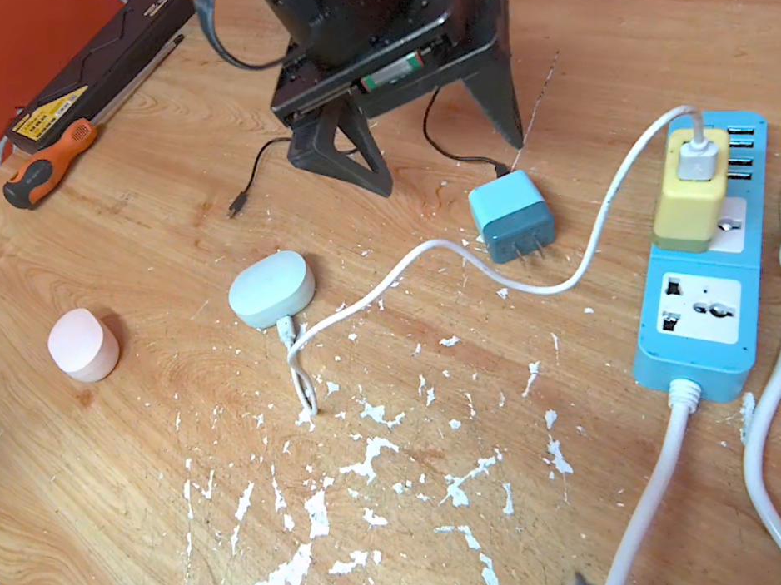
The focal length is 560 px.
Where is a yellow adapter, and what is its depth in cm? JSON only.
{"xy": [693, 200], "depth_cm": 26.3}
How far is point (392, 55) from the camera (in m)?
0.26
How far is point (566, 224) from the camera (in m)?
0.37
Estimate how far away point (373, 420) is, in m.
0.34
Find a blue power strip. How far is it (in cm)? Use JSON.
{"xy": [703, 290], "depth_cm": 28.3}
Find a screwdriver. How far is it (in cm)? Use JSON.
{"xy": [37, 176], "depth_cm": 56.0}
